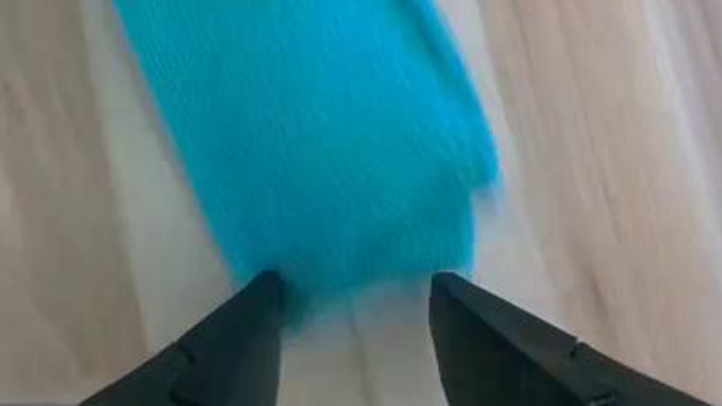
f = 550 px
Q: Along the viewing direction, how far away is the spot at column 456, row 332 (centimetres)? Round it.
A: around 9 centimetres
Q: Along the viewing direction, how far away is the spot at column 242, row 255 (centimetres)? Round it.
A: around 11 centimetres
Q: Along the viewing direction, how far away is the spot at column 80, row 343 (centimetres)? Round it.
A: around 10 centimetres
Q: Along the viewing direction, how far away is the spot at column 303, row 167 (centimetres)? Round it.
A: around 11 centimetres
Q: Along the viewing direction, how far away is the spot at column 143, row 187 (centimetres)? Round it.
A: around 11 centimetres
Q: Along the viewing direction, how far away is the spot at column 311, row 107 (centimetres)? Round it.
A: around 11 centimetres
